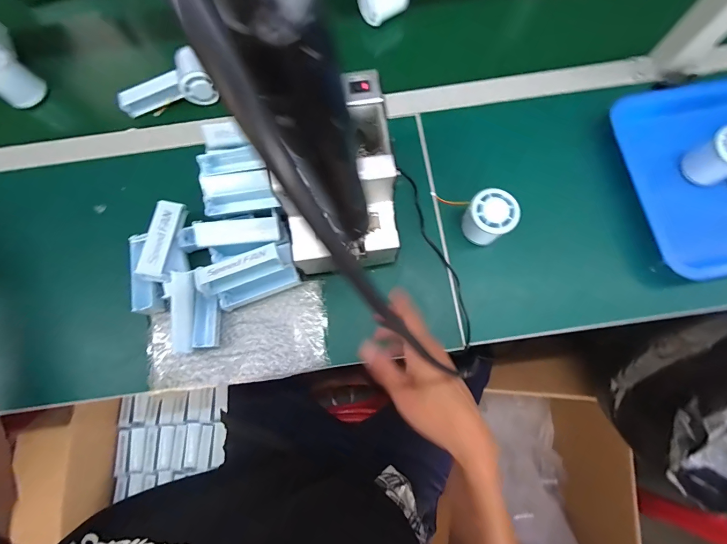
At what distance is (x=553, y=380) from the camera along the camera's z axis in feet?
2.74

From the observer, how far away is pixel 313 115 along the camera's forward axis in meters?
0.14

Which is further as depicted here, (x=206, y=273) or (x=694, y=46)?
(x=694, y=46)

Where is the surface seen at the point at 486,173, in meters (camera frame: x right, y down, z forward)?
(0.181, -0.145, 0.497)

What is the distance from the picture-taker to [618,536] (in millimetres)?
735

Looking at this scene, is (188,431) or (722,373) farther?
(188,431)

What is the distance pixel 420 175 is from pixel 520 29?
2.424ft

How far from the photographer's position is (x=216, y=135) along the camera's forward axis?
1.502 ft

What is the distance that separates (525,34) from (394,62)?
0.51m

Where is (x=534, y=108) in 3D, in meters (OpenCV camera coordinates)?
(0.253, -0.243, 0.498)

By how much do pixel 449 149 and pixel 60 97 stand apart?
65.5cm

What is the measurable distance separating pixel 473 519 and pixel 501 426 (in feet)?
2.60

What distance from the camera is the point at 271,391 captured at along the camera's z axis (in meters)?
0.72

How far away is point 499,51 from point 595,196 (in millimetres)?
710

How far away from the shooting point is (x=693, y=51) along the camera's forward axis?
0.46 metres

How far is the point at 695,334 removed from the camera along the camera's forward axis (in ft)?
1.75

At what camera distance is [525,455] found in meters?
1.00

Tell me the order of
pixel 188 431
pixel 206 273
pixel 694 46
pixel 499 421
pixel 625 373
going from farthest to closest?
1. pixel 499 421
2. pixel 188 431
3. pixel 625 373
4. pixel 694 46
5. pixel 206 273

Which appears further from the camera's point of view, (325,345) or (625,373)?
(625,373)

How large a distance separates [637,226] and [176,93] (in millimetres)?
696

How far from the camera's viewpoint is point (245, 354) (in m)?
0.43

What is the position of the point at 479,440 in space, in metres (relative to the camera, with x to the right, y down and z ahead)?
(0.105, 0.154, 0.307)

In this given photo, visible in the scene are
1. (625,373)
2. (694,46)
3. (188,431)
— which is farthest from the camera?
(188,431)
